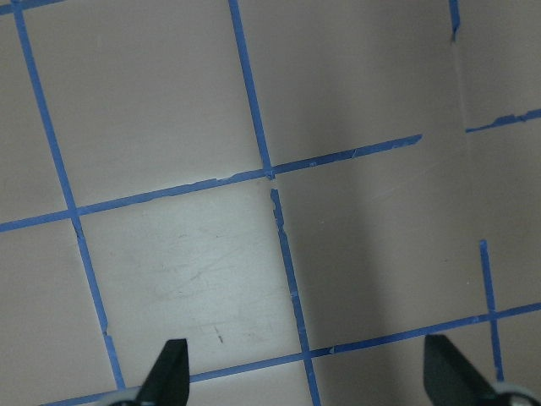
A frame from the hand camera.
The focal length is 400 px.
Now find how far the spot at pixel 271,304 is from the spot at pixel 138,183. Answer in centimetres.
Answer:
22 centimetres.
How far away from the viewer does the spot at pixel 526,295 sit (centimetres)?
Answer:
50 centimetres.
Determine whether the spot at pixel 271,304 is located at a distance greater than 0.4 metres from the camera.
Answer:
Yes.
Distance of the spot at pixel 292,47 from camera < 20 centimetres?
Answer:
No.
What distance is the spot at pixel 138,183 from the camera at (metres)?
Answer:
0.47 metres.
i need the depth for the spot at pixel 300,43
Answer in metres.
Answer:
0.45 metres.
